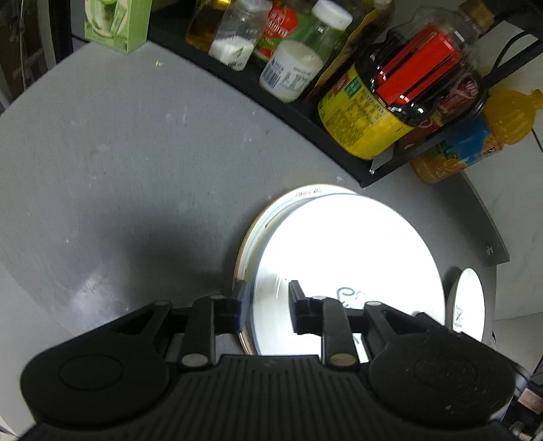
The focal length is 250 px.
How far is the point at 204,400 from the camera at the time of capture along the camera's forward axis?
0.144ft

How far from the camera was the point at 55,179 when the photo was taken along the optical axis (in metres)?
0.154

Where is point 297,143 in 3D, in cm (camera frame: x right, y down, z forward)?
(3.2, -9.1, 26.9)

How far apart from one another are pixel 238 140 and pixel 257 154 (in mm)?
24

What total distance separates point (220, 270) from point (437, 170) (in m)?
0.361

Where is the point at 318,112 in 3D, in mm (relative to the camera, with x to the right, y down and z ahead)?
(59, -133, 273)

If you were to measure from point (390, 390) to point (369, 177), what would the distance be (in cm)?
26.4

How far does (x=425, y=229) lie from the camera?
338mm

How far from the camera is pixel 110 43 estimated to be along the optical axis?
19.6cm

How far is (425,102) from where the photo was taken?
19.1cm

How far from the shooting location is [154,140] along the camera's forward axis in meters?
0.202

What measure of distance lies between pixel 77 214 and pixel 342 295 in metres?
0.220

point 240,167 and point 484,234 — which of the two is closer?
point 240,167

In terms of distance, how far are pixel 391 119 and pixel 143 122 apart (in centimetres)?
23.4

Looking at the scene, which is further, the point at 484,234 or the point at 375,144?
the point at 484,234

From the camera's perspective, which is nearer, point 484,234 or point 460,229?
point 460,229

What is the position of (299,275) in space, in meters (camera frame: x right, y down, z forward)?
(0.022, 0.034, 0.173)

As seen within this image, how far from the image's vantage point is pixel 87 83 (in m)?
0.184

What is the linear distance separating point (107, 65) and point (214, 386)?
311 mm

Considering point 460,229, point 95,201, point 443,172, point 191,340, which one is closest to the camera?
point 191,340

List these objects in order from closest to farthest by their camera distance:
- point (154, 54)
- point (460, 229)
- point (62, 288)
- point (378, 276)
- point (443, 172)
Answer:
1. point (62, 288)
2. point (378, 276)
3. point (154, 54)
4. point (443, 172)
5. point (460, 229)

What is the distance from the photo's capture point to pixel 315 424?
0.038 meters

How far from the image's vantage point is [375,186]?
309 millimetres
